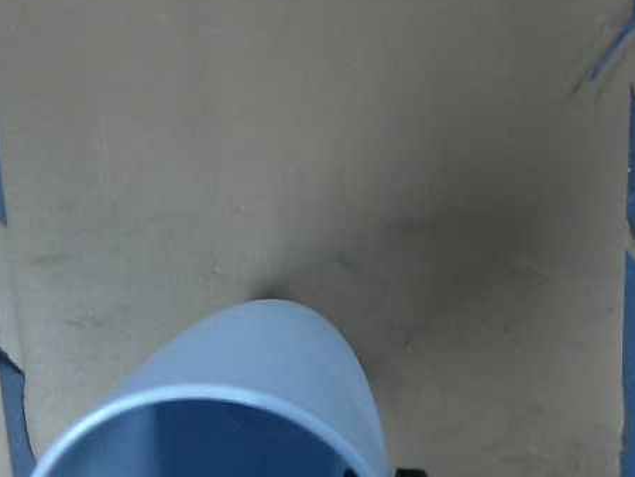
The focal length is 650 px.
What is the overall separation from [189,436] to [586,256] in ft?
0.504

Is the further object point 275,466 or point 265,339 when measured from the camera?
point 275,466

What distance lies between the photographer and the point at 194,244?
0.243 m

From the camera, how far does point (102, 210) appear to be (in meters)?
0.243

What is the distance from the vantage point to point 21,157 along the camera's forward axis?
242 millimetres

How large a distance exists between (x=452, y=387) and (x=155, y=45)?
0.165 m

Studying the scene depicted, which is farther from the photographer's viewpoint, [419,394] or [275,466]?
[419,394]

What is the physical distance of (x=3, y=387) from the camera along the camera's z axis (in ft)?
0.831

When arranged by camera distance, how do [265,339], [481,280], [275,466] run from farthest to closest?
[481,280], [275,466], [265,339]

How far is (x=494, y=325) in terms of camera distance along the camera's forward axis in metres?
0.241

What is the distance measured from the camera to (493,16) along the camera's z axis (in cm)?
22.7

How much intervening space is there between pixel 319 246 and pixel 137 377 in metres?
0.103

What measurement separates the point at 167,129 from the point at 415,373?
0.421 ft

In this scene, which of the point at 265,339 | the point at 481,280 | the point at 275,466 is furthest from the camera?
the point at 481,280

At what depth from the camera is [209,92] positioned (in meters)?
0.235

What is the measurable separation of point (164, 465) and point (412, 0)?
0.172m

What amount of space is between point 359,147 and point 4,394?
16.5cm

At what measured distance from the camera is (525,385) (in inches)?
9.56

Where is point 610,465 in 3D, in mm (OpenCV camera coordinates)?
(114, 88, 245)

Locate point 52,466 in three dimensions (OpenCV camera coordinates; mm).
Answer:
(-55, 47, 136)

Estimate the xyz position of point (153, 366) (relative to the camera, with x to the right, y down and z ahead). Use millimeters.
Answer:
(-40, 31, 160)

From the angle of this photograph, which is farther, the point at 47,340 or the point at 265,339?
the point at 47,340

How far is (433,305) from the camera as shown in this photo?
241mm
